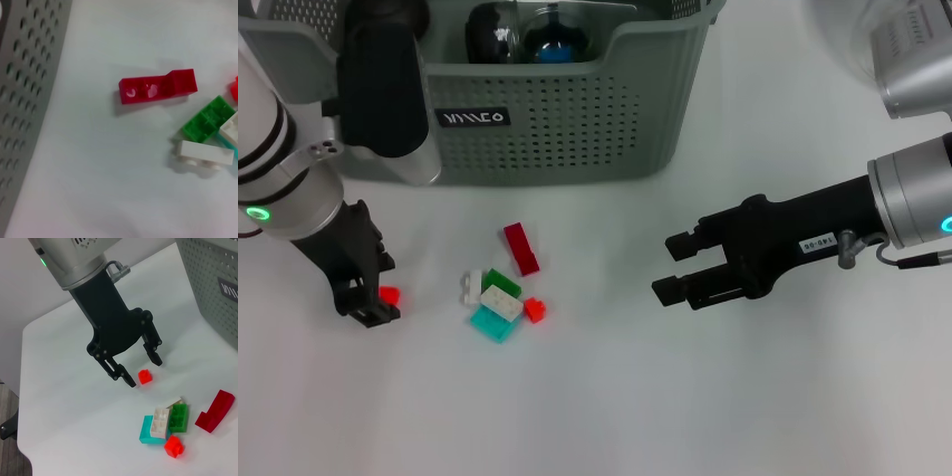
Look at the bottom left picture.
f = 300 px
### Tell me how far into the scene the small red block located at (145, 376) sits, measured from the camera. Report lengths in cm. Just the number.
39.7

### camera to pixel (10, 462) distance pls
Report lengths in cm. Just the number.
159.9

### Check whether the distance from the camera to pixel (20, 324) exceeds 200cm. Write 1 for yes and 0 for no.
0

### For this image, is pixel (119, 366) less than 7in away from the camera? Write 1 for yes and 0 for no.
0

